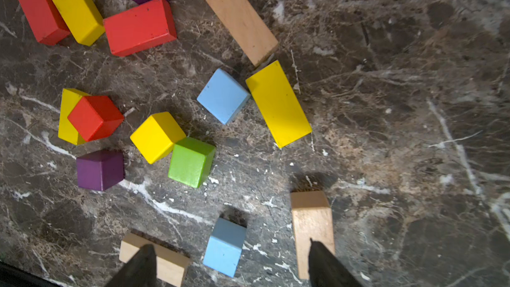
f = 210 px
Calculate the tool-frame translation, excluding approach, that aligns the gripper with the blue cube at (223,96). I need it in inches. Count left and down as positive.
Answer:
(+0.3, -1.5)
In the end effector's frame, what's the up/down move from the current aim to the yellow brick at (271,91)? I need it in inches. Positive means down.
Answer:
-1.6
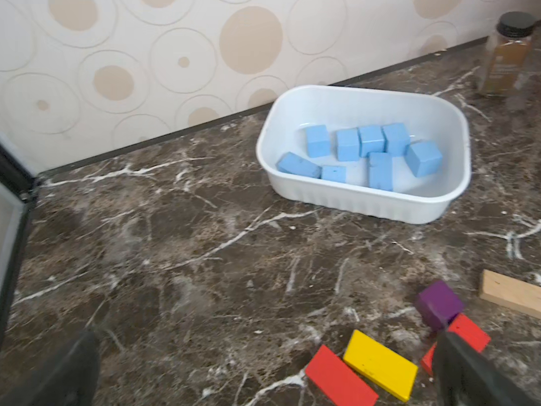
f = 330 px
Calculate the tool-frame translation, excluding approach, that aligns the gripper with the yellow cube at (367,355). I need it in inches. Count left and down as positive.
Answer:
(-3.7, +8.1)
